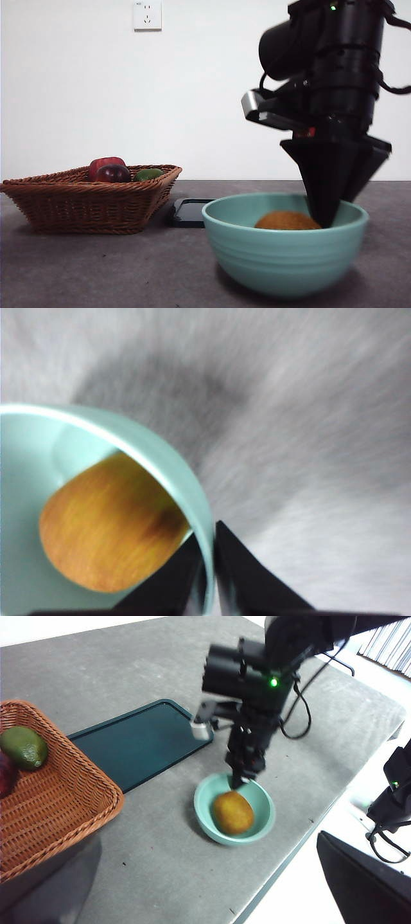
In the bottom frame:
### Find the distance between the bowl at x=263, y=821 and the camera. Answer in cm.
44.4

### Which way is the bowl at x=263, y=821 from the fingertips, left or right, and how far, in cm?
8.0 to the right

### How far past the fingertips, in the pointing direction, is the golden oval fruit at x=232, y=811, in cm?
28.5

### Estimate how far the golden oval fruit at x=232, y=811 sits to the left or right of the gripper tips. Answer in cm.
3.2 to the right

